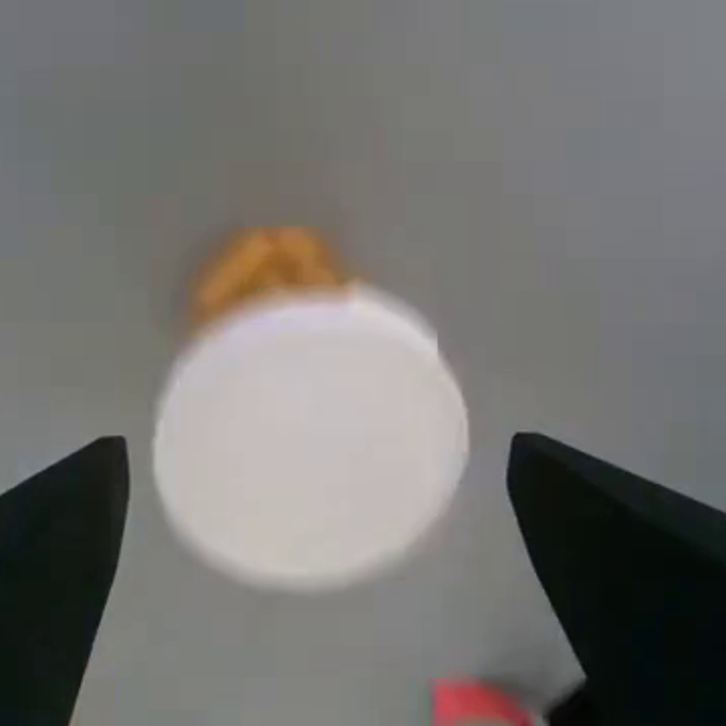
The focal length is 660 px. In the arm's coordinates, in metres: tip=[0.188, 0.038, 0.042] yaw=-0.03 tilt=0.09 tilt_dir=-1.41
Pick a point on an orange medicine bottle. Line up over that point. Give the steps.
Orange medicine bottle: at (309, 428)
Spot straight below the gripper: (335, 473)
Gap right in the image ≈ -0.005 m
Gap up in the image ≈ 0.013 m
Image right, in the arm's axes = (cos(yaw), sin(yaw)) = (cos(-0.03), sin(-0.03)) = (1.000, -0.030)
Image up, in the arm's axes = (-sin(yaw), cos(yaw)) = (0.030, 1.000)
Move = gap right × image right + gap up × image up = -0.005 × (1.000, -0.030) + 0.013 × (0.030, 1.000) = (-0.005, 0.013) m
New position = tip + move = (0.188, 0.038) + (-0.005, 0.013) = (0.183, 0.051) m
Length of the move = √((-0.005)² + 0.013²) = 0.014 m
Lined up before the move (within 0.02 m)? 0.014 < 0.02, so yes
